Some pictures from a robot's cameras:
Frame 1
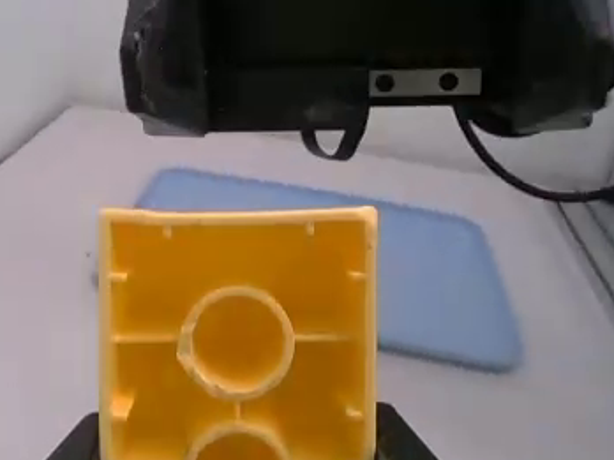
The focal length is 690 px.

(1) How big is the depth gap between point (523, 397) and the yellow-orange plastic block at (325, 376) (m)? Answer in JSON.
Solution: {"value_m": 0.495}
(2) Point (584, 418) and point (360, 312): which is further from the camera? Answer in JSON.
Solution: {"value": "point (584, 418)"}
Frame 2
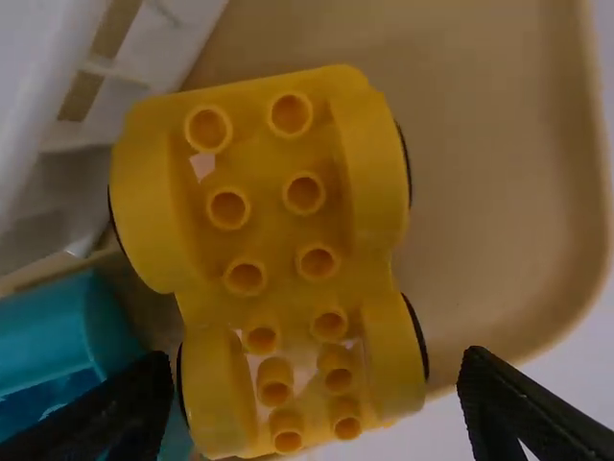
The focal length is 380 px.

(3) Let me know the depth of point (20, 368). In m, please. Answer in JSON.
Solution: {"value_m": 0.086}
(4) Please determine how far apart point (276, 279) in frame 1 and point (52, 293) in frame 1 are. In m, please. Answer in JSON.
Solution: {"value_m": 0.546}
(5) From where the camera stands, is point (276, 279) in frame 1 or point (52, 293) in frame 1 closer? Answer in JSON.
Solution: {"value": "point (276, 279) in frame 1"}
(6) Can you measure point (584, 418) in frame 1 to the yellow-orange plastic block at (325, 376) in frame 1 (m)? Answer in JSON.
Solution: {"value_m": 0.545}
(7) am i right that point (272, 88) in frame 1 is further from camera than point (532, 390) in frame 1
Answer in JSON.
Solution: {"value": false}
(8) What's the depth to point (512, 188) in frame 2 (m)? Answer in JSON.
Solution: {"value_m": 0.108}
